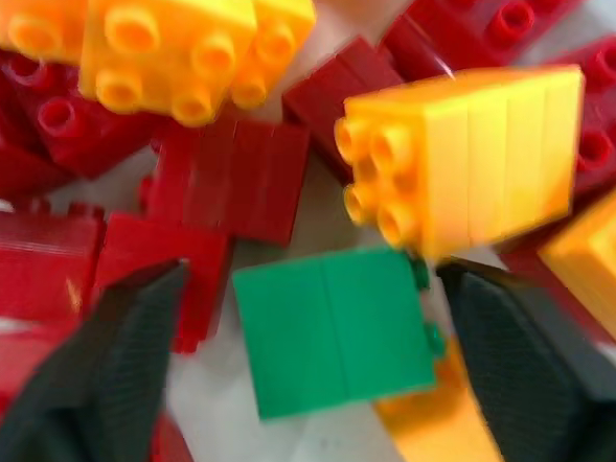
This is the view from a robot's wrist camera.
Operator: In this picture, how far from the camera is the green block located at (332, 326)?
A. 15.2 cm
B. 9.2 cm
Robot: B
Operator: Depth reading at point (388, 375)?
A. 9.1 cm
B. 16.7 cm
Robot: A
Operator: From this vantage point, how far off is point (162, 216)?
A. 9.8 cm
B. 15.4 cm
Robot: A
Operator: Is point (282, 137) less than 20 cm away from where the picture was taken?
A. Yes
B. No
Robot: A
